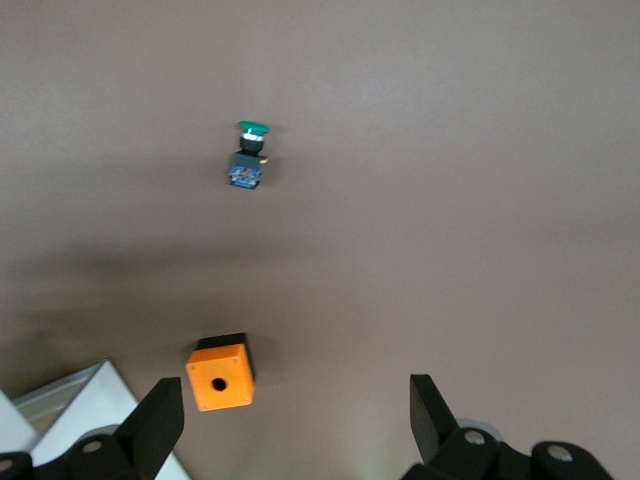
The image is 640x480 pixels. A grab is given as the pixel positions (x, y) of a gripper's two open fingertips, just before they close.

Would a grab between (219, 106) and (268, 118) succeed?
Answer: No

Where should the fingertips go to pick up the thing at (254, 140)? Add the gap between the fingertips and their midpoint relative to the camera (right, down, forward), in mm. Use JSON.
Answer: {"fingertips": [[229, 149], [275, 161]], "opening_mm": 58, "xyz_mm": [-88, -109, 489]}

